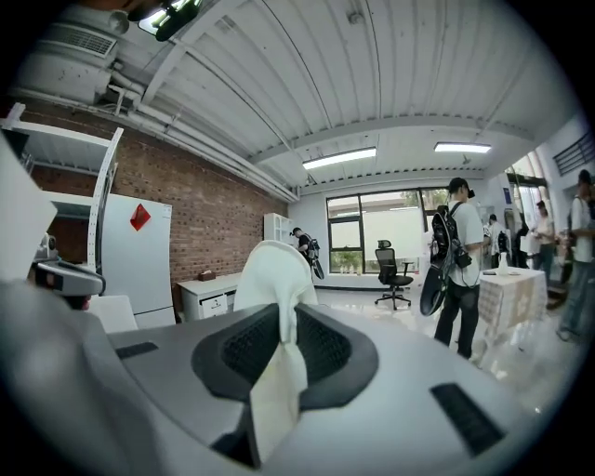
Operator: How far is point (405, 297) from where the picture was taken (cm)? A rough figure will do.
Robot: Around 213cm.
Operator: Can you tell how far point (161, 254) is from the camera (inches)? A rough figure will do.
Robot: It's 33in away.
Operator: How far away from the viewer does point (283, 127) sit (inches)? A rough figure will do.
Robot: It's roughly 67in from the lens.
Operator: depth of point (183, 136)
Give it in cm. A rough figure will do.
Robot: The camera is 117cm from point (183, 136).
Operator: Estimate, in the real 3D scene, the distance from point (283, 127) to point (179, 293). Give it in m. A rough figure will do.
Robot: Straight line: 2.57m.
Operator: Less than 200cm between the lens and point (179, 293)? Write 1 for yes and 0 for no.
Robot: 1
